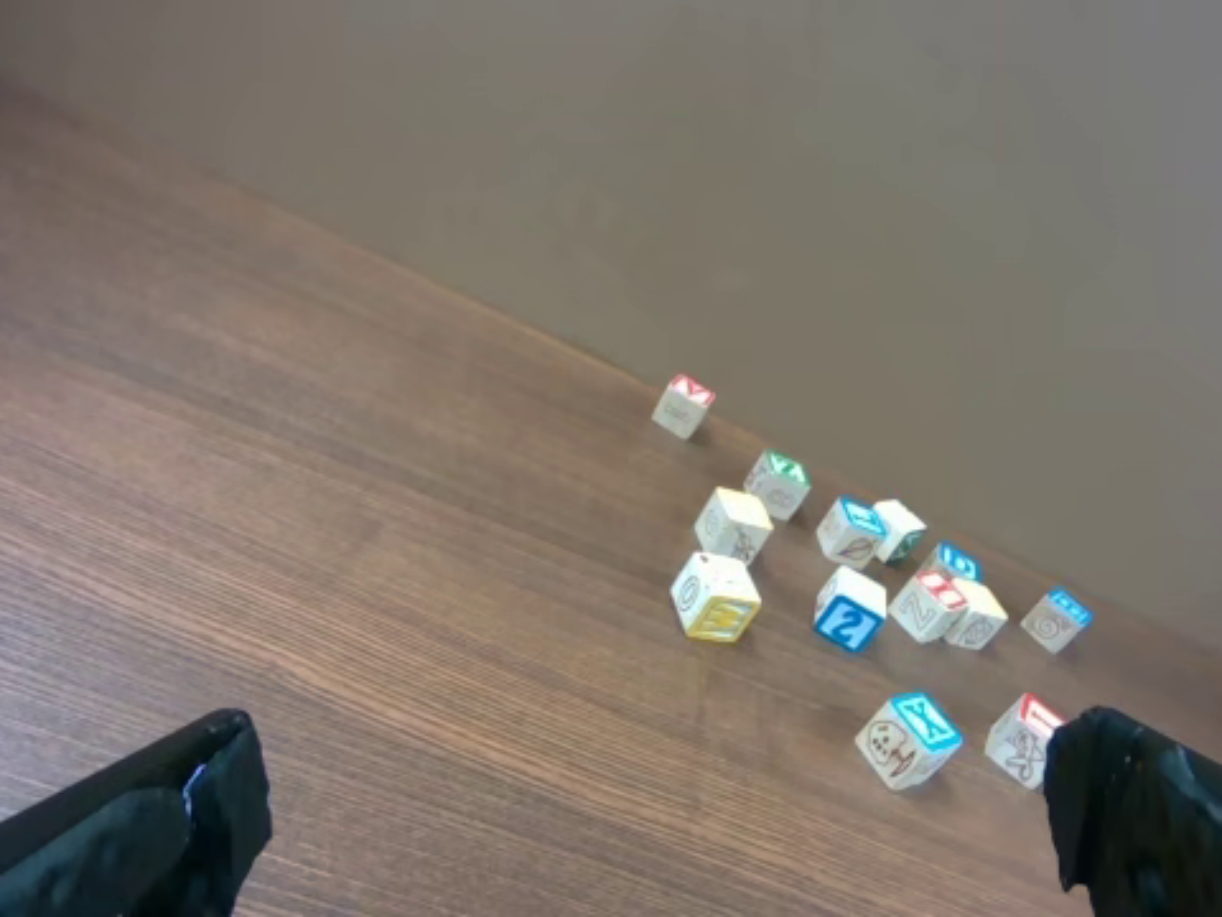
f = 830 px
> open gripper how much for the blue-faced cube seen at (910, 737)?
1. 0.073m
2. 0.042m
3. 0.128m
2
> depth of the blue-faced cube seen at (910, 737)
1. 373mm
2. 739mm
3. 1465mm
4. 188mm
1
